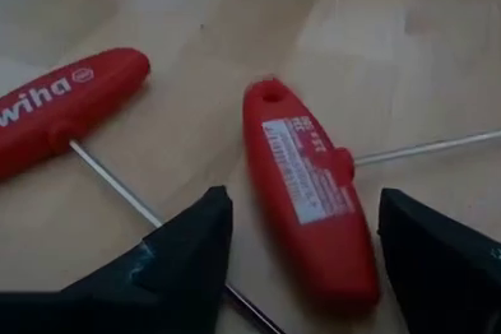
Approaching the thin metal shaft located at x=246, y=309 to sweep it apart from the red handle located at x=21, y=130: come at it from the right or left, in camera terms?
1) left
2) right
1
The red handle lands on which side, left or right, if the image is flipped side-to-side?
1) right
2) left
1
